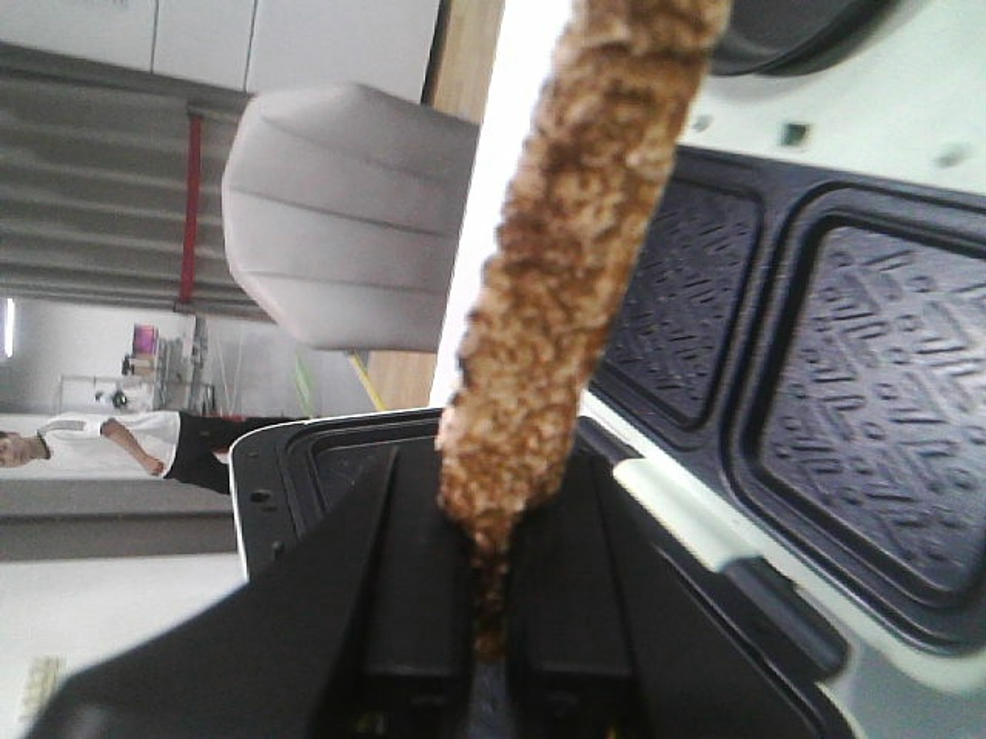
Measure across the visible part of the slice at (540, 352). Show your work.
Real size ~ 1.6 cm
Endpoints: (463, 330), (594, 368)
Size in the image = sqrt((594 - 463)**2 + (368 - 330)**2) = 136 px
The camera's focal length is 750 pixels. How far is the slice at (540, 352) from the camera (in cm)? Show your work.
Depth = focal length * real size / size in the image = 750 * 1.6 / 136 = 8.8 cm
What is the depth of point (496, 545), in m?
0.096
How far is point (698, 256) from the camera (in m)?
0.346
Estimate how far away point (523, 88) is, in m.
0.664
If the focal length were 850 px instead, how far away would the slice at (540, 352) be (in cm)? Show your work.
Depth = focal length * real size / size in the image = 850 * 1.6 / 136 = 10.0 cm
